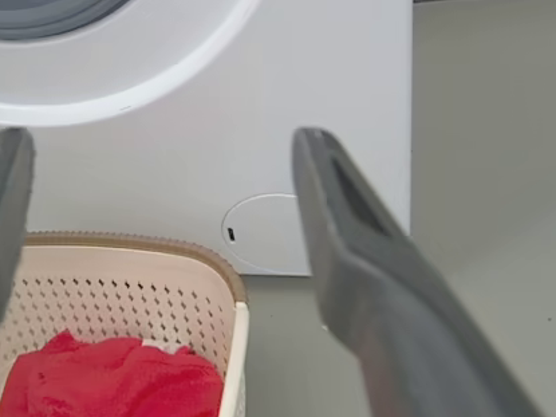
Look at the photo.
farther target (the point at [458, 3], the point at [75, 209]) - the point at [458, 3]
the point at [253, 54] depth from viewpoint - 50.5 cm
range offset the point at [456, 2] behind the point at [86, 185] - 47.6 cm
